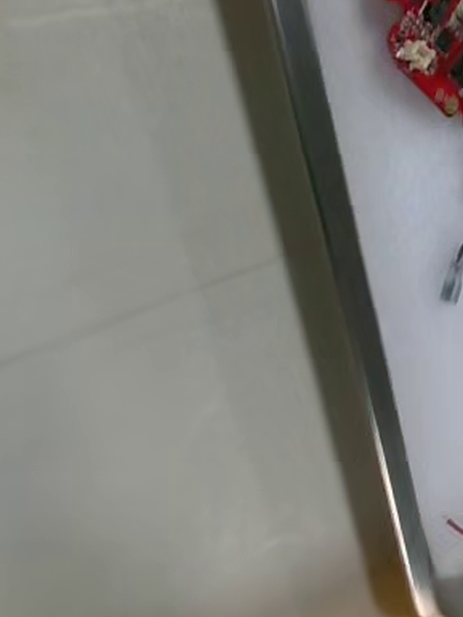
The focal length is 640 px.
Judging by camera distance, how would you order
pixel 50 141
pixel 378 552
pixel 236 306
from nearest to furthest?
pixel 50 141 < pixel 236 306 < pixel 378 552

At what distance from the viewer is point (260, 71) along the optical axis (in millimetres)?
221

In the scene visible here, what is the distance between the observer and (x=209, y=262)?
230 millimetres

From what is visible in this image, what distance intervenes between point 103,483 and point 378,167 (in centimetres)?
15.8

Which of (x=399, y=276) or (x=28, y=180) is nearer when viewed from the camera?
(x=28, y=180)

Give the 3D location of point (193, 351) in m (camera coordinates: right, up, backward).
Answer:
(-0.014, -0.016, -0.234)

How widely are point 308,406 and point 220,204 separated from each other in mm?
89

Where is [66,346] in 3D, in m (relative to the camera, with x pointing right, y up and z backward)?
(-0.057, -0.014, -0.219)

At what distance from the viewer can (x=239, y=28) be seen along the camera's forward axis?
216 mm

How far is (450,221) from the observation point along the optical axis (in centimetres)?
25.7

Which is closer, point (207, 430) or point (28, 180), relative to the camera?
point (28, 180)

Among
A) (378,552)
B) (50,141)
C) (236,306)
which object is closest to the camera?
(50,141)

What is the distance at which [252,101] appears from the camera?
0.22 metres

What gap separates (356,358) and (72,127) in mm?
124

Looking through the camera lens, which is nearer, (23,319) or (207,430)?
(23,319)

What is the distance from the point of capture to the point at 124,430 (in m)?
0.23

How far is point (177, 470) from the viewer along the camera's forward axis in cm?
24.2

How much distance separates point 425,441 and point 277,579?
3.52 inches

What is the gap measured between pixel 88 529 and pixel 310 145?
0.527ft

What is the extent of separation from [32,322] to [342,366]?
0.397 feet

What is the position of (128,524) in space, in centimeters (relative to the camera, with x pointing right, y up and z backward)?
(-4.0, -8.4, -24.1)

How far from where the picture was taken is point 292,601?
27.5 centimetres

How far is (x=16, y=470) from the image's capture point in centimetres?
22.3
